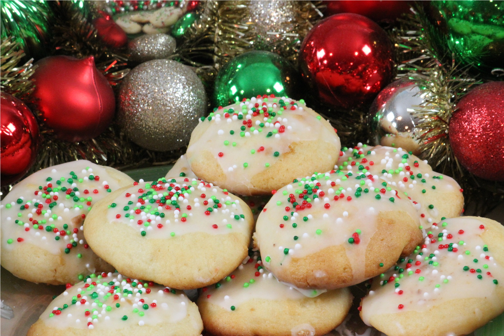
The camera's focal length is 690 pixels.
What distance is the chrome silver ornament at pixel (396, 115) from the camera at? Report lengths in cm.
33.6 cm
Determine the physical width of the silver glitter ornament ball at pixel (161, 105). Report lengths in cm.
4.8 cm
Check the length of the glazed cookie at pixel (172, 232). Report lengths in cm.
6.8 cm
